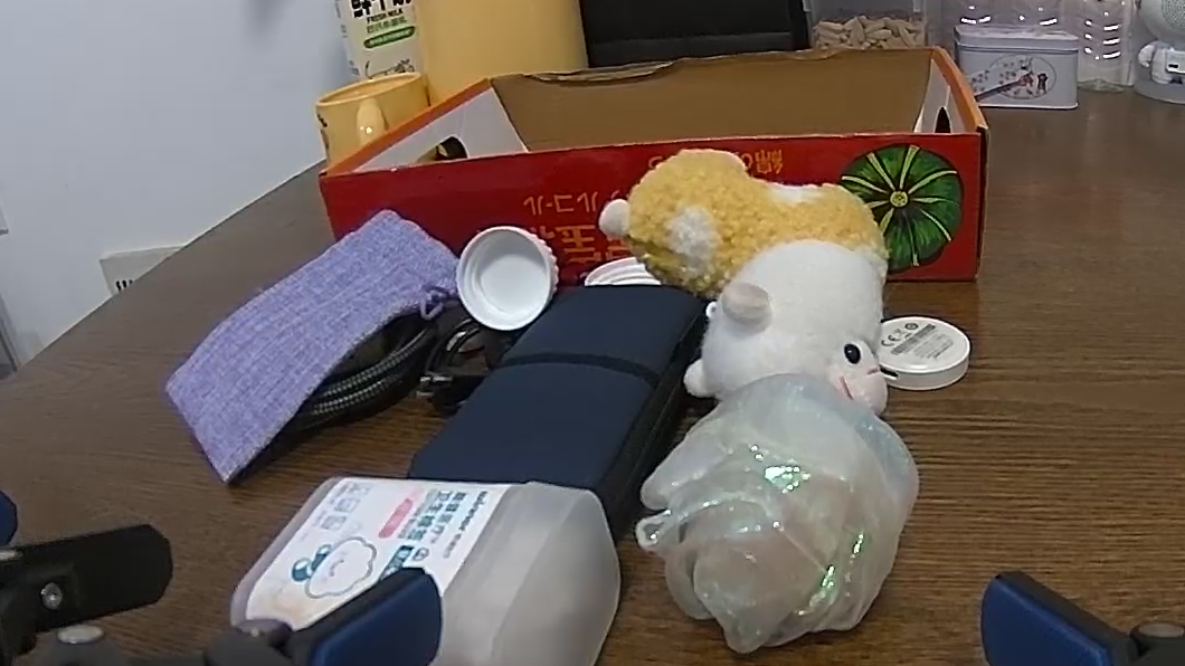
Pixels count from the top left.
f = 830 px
Q1. Suppose a robot drags the crinkly wrap at <786, 530> a little to the left. Relative to the image, is that toward the centre or away from the centre?
A1. Toward the centre.

Q2. The crinkly wrap at <786, 530> lands on which side, right or left, if the image is flipped top-to-bottom?
A2. Right.

